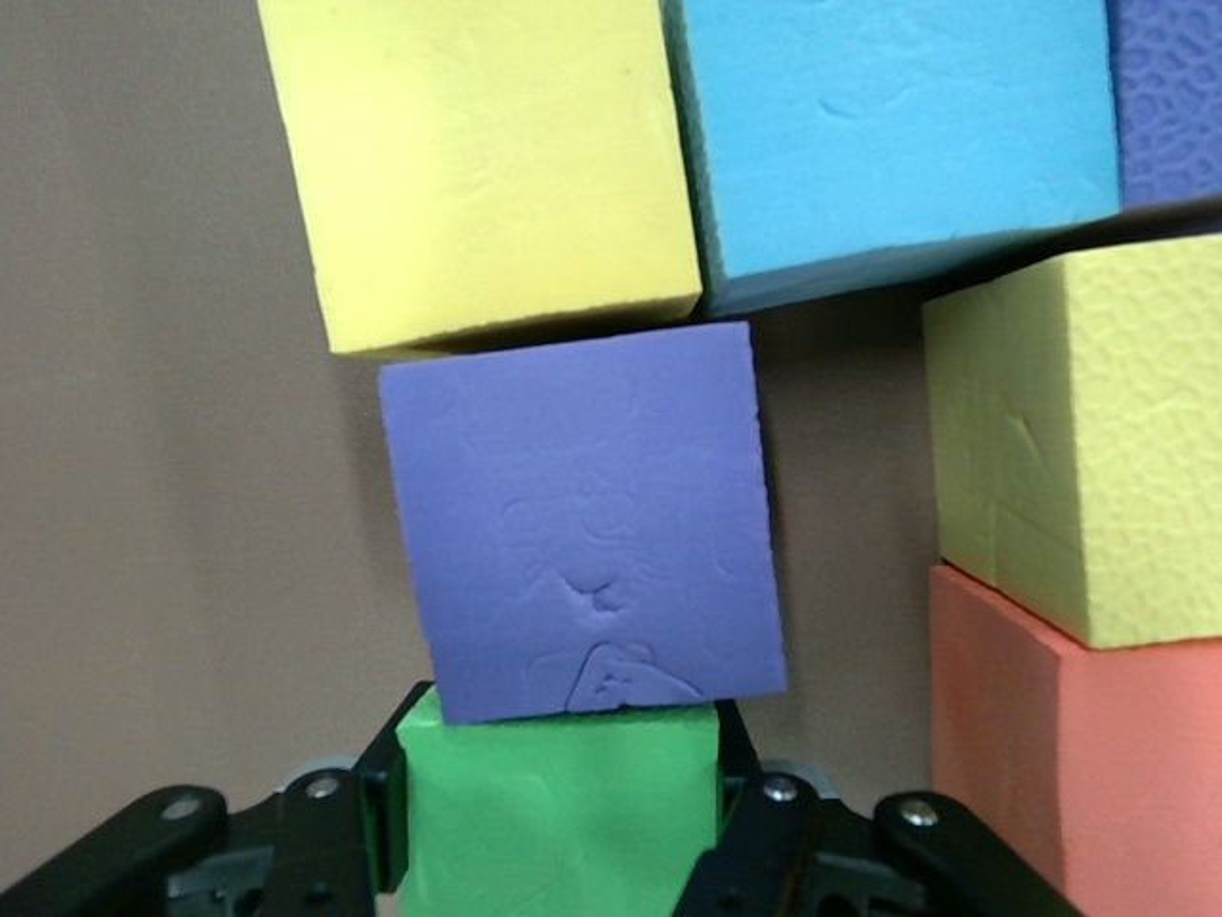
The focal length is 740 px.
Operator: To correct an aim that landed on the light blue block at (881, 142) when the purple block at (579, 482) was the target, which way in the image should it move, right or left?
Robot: left
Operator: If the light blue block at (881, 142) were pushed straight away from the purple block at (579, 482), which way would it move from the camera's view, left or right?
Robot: right
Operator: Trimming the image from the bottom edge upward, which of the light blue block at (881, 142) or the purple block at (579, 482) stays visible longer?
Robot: the light blue block
